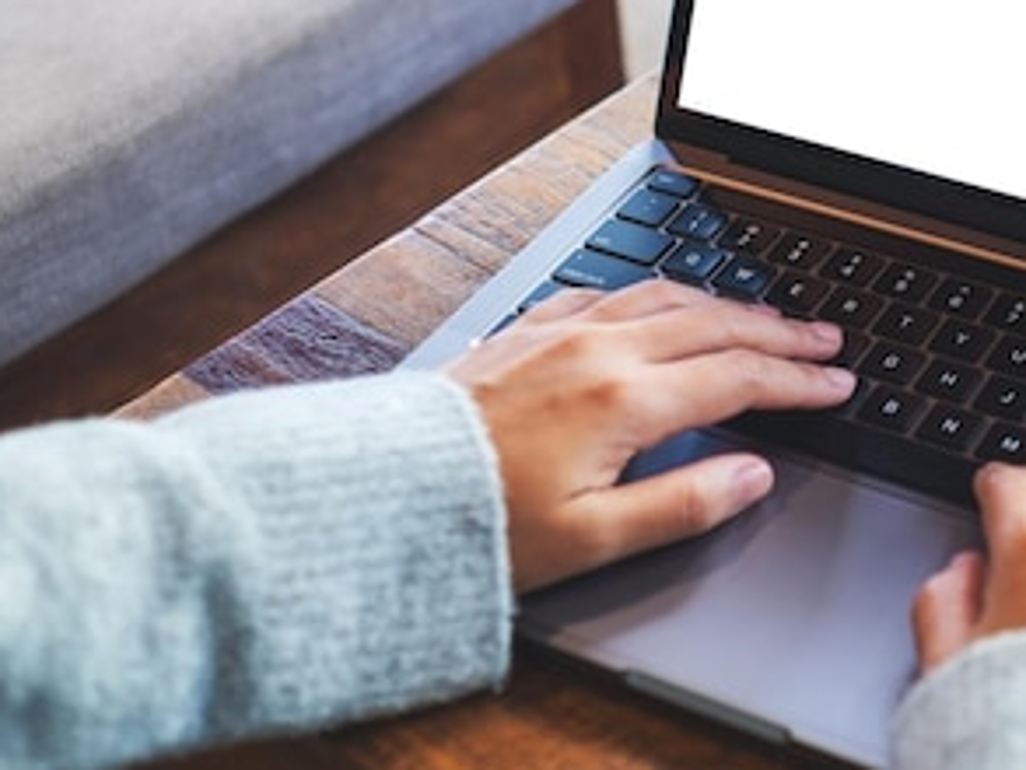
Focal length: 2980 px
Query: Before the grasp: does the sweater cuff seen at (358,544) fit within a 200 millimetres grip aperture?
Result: yes
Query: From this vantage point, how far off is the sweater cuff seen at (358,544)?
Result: 80.9 centimetres
